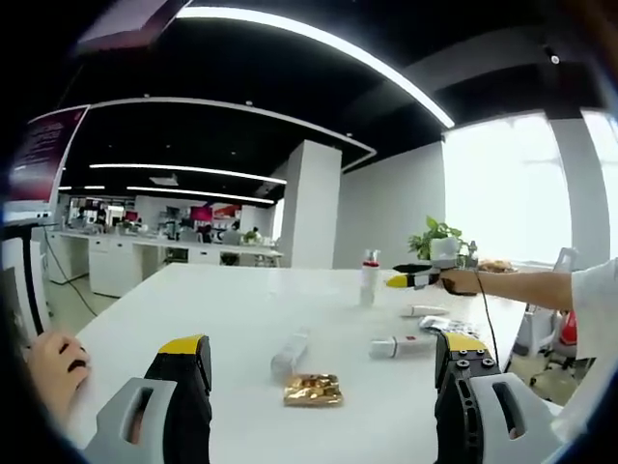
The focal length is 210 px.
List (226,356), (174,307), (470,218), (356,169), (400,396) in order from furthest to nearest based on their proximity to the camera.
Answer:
(356,169) > (470,218) > (174,307) > (226,356) > (400,396)

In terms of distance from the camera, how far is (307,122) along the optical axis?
2608mm

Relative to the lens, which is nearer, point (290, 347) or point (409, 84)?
point (290, 347)

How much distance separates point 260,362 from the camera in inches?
9.46

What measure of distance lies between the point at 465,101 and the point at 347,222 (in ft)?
10.49

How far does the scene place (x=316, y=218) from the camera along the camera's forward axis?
3.10m

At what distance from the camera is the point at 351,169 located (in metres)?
4.20

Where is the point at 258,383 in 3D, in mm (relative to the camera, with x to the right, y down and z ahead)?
(-72, 166, 195)

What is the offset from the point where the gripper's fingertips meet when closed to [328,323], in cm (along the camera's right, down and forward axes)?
(2.4, 12.3, 29.7)

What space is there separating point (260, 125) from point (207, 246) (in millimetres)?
1999

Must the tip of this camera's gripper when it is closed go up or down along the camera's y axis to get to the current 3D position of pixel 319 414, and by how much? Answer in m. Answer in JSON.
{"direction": "down", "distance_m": 0.122}

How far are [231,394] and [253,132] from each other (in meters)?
3.57

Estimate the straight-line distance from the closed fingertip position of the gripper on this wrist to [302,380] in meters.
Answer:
0.15

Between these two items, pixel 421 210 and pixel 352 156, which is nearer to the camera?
pixel 421 210

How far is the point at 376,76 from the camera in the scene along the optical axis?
161.9 centimetres

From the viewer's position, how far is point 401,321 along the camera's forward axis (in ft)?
1.44

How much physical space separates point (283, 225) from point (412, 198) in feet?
6.89

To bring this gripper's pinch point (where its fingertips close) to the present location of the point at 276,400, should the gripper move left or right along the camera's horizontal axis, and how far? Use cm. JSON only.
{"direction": "left", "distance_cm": 4.3}

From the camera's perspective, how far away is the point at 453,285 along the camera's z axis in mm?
365

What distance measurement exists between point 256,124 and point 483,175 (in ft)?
10.73

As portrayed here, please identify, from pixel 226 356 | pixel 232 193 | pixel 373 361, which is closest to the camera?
pixel 226 356

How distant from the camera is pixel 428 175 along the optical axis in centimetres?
247.3

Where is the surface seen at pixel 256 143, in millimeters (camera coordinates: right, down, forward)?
(-1144, -1824, 3303)

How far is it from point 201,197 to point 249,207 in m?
1.55

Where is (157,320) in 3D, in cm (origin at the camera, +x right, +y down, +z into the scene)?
(-30.5, 14.5, 27.7)

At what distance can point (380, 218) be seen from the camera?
332.7 cm

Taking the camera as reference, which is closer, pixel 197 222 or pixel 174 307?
pixel 174 307
